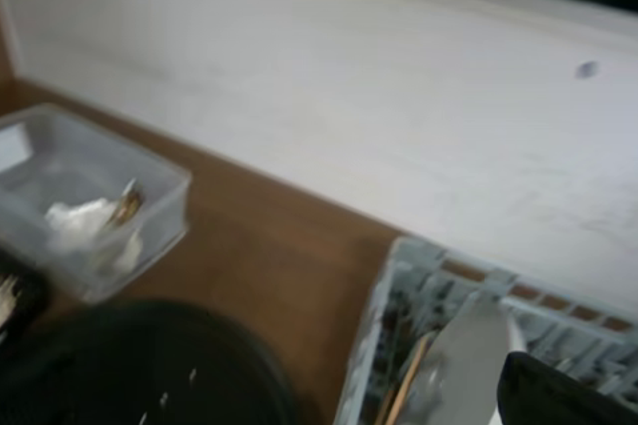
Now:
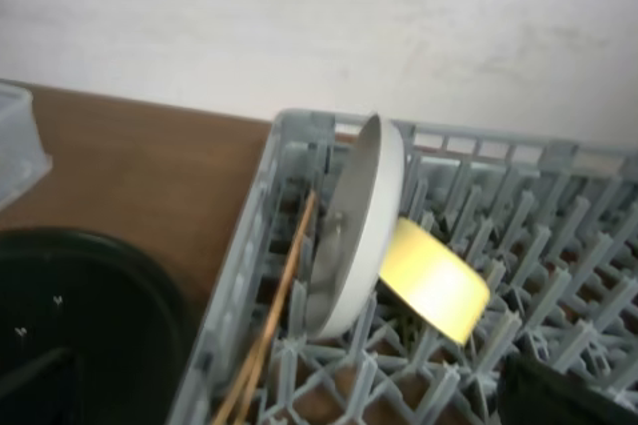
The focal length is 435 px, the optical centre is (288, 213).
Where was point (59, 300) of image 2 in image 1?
[193, 372]
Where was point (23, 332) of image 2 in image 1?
[165, 397]
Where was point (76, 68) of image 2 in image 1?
[211, 133]
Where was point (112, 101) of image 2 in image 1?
[235, 168]
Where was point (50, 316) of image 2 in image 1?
[187, 388]
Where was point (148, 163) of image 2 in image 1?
[266, 243]
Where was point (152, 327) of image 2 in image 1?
[269, 418]
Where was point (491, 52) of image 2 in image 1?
[597, 215]
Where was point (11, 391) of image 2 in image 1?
on the gripper
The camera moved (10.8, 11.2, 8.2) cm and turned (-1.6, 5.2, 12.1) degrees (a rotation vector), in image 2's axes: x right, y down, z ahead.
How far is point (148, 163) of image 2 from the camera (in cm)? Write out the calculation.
In image 1: (266, 243)
Lens distortion: small
With the camera's turn undone = (266, 243) rotated by (1.6, -5.2, -12.1) degrees = (232, 239)
Shift in x = 232 − 148 = 84 px
Pixels from centre = 232 − 288 = -56 px
Depth = (focal length × move right − pixels from centre × move ahead) / shift = (435 × 10.8 − (-56) × 8.2) / 84 = (4698 − (-459.2)) / 84 = 5157.2 / 84 = 61.4 cm
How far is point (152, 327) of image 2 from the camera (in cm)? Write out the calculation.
In image 1: (269, 418)
Lens distortion: small
With the camera's turn undone = (269, 418) rotated by (1.6, -5.2, -12.1) degrees = (272, 408)
Shift in x = 272 − 152 = 120 px
Pixels from centre = 272 − 288 = -16 px
Depth = (focal length × move right − pixels from centre × move ahead) / shift = (435 × 10.8 − (-16) × 8.2) / 120 = (4698 − (-131.2)) / 120 = 4829.2 / 120 = 40.2 cm
